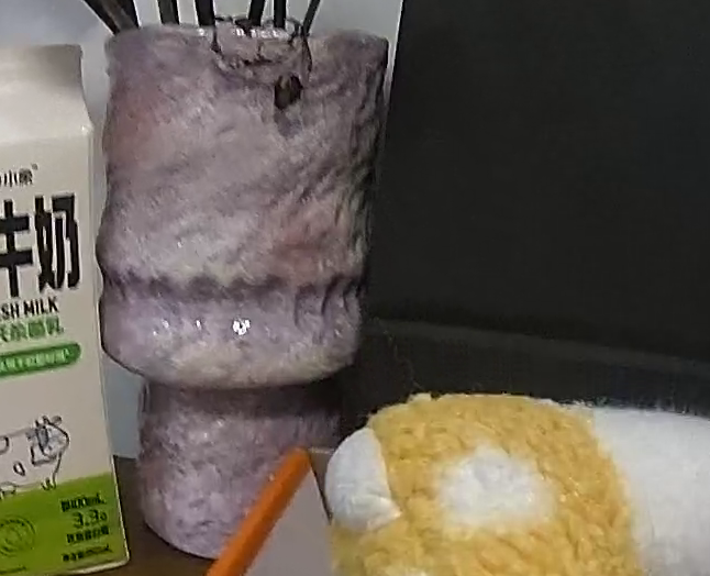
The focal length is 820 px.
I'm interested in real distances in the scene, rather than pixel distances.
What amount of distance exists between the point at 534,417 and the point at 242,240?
0.627 feet

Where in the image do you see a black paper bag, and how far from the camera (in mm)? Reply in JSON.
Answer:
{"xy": [705, 184], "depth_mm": 285}

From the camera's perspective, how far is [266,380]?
1.087 feet

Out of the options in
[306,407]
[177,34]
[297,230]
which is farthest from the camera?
[306,407]

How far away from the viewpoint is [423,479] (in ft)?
0.446

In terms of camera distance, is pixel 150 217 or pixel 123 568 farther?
pixel 123 568

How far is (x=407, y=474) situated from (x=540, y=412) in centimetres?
2.9

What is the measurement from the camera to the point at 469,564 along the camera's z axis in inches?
4.77

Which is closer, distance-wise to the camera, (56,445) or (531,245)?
(531,245)

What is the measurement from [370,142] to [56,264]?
5.36 inches

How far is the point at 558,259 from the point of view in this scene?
0.305m

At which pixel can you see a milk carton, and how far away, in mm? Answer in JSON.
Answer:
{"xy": [18, 327], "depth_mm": 317}

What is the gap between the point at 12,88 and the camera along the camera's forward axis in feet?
1.035

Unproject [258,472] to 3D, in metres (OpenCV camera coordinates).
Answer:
(-0.044, 0.080, 0.358)

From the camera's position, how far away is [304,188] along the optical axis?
1.058 feet

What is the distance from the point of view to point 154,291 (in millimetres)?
329

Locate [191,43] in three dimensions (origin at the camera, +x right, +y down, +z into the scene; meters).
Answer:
(-0.064, -0.094, 0.300)

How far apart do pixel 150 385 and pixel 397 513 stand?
256 millimetres

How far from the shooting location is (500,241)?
31.0cm
